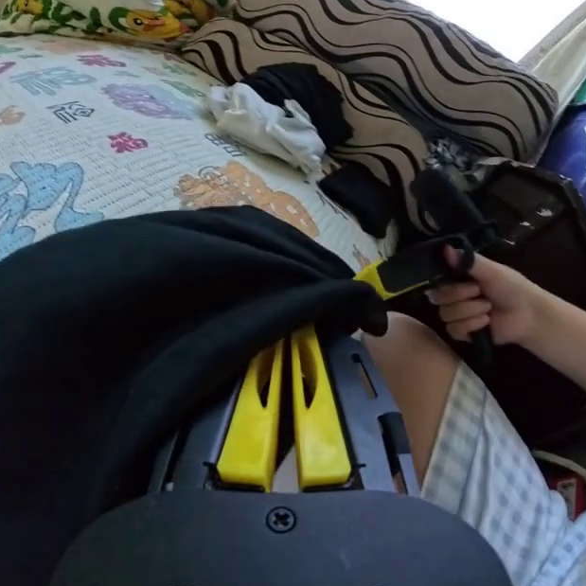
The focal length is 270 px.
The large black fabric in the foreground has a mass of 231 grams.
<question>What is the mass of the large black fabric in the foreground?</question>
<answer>The large black fabric has a mass of 231 grams.</answer>
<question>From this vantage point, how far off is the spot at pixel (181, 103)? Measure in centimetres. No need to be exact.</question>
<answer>46 cm</answer>
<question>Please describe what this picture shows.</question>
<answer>A gripper with yellow fingers is positioned at a large piece of black fabric beside a bed with a patterned cover, while a person's hand holds a black and yellow device on the right.</answer>
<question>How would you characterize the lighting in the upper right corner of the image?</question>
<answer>Bright and overexposed</answer>
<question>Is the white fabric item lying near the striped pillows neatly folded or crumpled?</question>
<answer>Crumpled</answer>
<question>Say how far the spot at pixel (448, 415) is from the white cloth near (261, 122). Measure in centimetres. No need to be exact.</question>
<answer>56 cm</answer>
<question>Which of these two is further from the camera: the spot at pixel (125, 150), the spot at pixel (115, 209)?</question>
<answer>the spot at pixel (125, 150)</answer>
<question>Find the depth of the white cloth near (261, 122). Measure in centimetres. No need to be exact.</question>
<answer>46 cm</answer>
